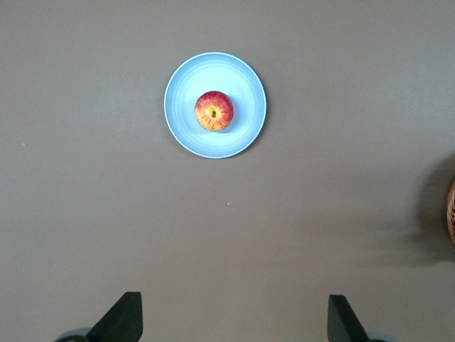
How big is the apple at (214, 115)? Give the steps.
Real size: about 7.1 cm
Edges: (214, 91), (214, 131)
Size in pixels = 131 - 91 = 40 px
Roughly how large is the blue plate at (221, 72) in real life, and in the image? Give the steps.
Real size: about 19.8 cm
Edges: (215, 52), (215, 157)
Size in pixels = 157 - 52 = 105 px
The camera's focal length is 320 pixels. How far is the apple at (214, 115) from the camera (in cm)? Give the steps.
Depth = focal length * real size / size in pixels = 320 * 7.1 / 40 = 56.8 cm
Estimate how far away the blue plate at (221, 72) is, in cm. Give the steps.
Depth = focal length * real size / size in pixels = 320 * 19.8 / 105 = 60.3 cm
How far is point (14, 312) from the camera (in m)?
0.741
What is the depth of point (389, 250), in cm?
66.7
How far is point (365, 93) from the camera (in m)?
0.611
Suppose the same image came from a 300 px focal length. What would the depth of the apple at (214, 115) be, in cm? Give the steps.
Depth = focal length * real size / size in pixels = 300 * 7.1 / 40 = 53.2 cm
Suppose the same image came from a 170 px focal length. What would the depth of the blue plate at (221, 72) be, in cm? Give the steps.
Depth = focal length * real size / size in pixels = 170 * 19.8 / 105 = 32.1 cm
